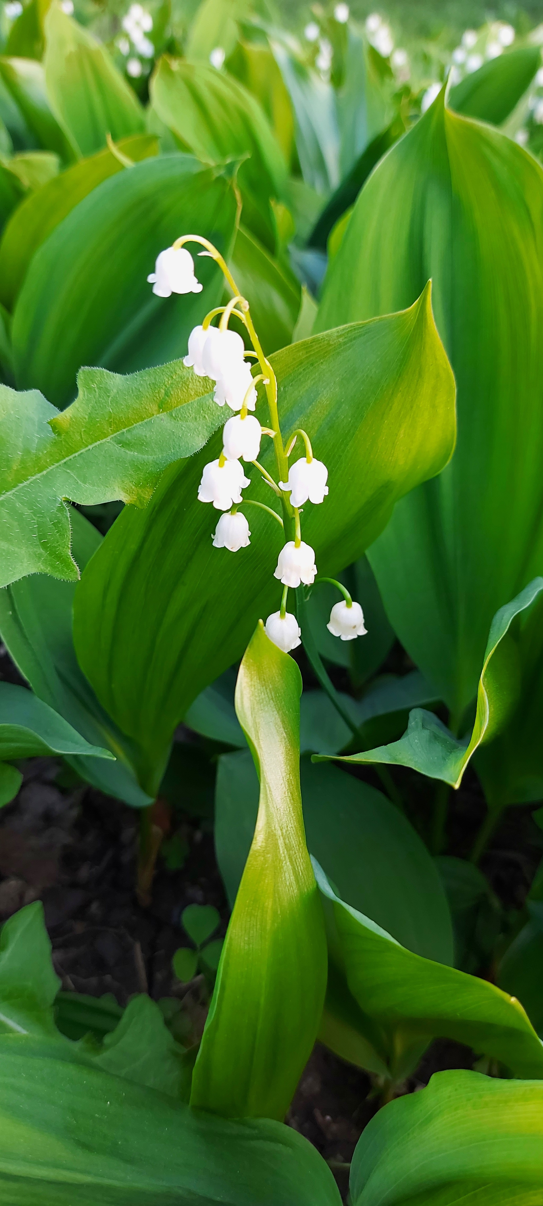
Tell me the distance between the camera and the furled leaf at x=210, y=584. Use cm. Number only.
20.0

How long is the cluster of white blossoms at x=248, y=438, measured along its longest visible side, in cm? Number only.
7.5

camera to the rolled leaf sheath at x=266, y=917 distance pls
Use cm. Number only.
15.4

